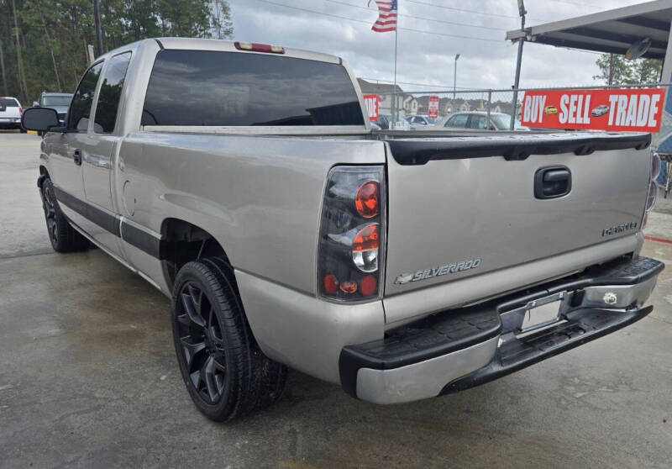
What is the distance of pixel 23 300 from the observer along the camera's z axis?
4.13 meters

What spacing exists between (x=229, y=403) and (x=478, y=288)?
121 cm

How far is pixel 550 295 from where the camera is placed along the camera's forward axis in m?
2.31

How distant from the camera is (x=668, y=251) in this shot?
18.6ft

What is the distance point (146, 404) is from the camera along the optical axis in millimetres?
2676

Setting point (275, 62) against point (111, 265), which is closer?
point (275, 62)

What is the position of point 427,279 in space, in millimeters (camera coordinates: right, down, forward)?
(337, 166, 1902)

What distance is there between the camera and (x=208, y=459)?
7.39ft

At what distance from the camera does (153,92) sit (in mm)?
3145

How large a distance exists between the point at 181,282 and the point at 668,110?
9482 mm

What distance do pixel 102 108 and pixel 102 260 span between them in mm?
2149

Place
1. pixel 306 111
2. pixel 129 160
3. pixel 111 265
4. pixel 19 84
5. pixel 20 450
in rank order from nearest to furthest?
1. pixel 20 450
2. pixel 129 160
3. pixel 306 111
4. pixel 111 265
5. pixel 19 84

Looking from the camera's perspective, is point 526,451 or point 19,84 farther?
point 19,84

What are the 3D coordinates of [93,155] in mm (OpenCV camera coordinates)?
(-1699, -551, 3605)

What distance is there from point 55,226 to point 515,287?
193 inches

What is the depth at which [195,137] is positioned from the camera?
2549 mm

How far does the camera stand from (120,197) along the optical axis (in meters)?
3.22

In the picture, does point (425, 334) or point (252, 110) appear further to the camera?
point (252, 110)

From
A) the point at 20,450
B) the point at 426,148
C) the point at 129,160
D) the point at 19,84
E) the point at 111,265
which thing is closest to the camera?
the point at 426,148

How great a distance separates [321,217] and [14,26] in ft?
213

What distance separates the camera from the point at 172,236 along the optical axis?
2.86 metres

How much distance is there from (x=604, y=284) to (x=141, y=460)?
89.1 inches

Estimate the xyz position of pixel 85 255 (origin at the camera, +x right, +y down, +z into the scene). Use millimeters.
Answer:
(-2653, 227, 5441)
